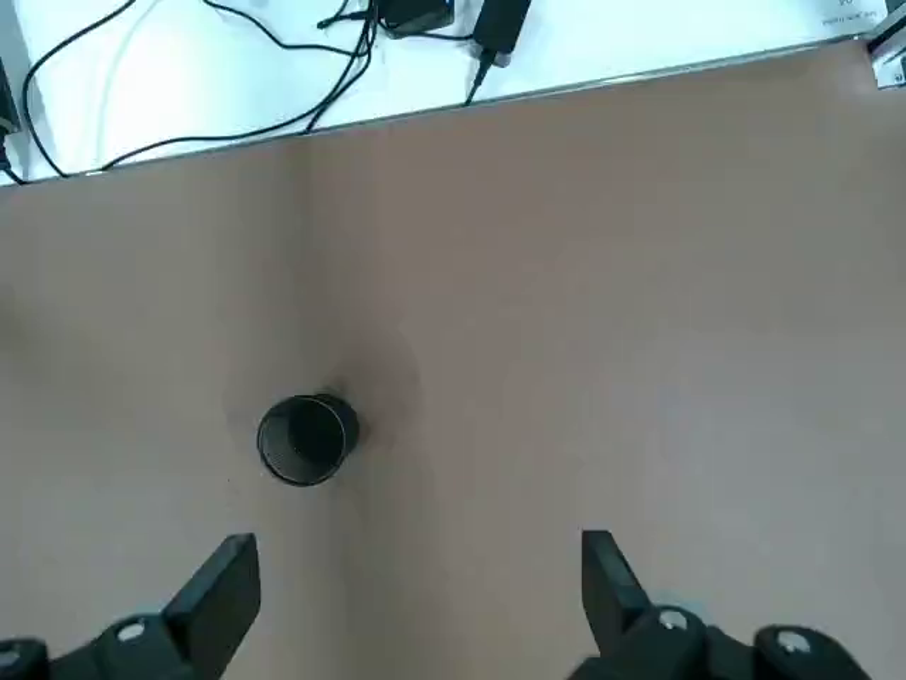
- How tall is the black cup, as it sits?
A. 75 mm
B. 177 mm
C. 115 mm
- A
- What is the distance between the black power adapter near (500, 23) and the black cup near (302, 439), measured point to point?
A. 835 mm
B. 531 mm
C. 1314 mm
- B
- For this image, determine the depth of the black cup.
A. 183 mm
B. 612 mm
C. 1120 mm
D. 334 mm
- B
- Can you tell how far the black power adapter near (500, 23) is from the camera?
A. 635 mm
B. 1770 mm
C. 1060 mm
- A
